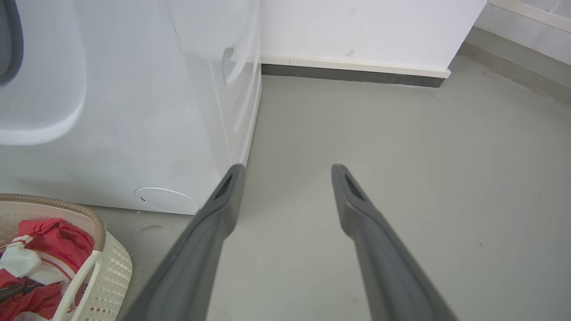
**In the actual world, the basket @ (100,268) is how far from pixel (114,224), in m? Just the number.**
0.20

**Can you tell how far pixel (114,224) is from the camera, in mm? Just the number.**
461

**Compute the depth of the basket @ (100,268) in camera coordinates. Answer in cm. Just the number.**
29

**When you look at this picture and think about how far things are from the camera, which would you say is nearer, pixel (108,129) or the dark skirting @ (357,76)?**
pixel (108,129)

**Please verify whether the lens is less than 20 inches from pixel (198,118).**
Yes

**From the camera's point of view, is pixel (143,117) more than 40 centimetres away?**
No

